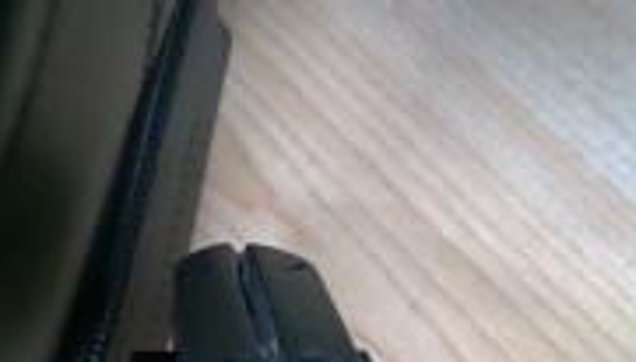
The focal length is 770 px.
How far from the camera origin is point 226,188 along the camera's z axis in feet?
0.43

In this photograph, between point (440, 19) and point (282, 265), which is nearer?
point (282, 265)

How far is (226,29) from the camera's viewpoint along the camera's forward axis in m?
0.13

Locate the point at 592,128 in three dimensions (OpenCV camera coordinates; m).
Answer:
(0.041, -0.008, 0.127)

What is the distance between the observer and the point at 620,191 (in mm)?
126

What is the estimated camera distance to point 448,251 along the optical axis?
0.13 m

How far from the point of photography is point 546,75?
0.420ft

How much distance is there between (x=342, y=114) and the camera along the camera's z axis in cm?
13.1

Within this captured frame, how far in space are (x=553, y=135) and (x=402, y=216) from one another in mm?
26

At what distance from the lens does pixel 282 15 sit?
13.2cm

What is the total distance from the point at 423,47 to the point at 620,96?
3.0 centimetres

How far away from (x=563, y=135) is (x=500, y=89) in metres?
0.01

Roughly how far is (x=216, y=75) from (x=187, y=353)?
0.206ft

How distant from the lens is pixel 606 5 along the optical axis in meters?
0.13

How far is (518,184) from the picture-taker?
0.13 meters

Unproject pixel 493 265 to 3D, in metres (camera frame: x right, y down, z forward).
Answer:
(0.027, 0.014, 0.128)

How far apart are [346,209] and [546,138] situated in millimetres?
32

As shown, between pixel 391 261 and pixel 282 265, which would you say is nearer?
pixel 282 265

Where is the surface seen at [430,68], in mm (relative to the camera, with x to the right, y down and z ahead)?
(17, -18, 130)

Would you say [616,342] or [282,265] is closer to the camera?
[282,265]
